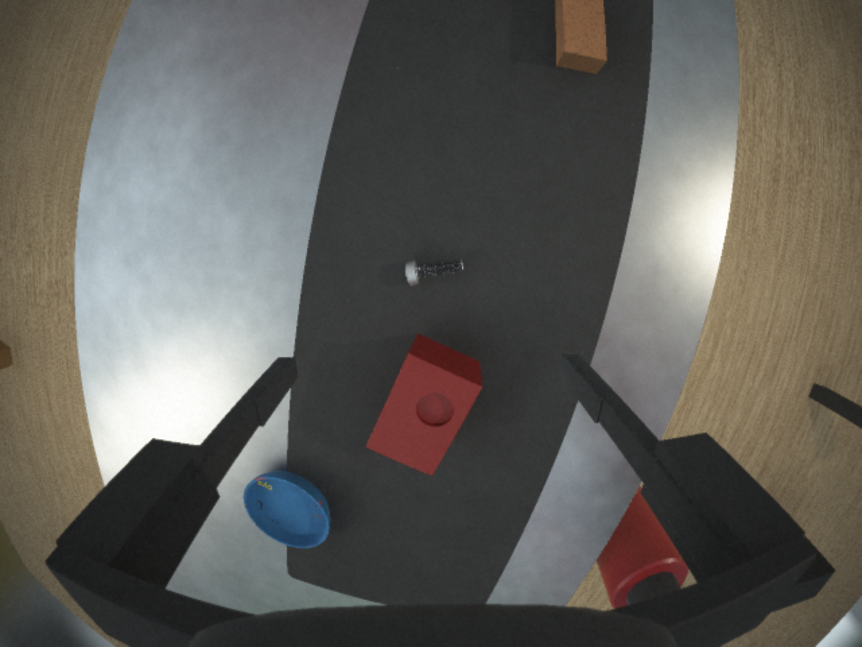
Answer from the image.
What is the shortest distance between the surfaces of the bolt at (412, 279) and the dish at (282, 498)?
18.5 centimetres

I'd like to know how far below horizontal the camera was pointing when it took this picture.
76 deg

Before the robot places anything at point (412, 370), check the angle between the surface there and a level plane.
0 deg

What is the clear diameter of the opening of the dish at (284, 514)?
7.8 centimetres

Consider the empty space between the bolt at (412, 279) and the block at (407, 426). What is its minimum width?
3.3 centimetres

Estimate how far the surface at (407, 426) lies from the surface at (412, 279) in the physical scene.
9.0 centimetres

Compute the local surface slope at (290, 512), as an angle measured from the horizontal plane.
0 deg

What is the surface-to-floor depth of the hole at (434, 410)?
0.4 centimetres

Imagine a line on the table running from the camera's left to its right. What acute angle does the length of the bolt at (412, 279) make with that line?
10 deg

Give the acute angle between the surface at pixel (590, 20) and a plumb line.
90 deg

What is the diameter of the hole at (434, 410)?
2.2 centimetres

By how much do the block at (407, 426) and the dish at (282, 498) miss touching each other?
9.1 centimetres

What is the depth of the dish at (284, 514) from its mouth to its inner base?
1.3 centimetres

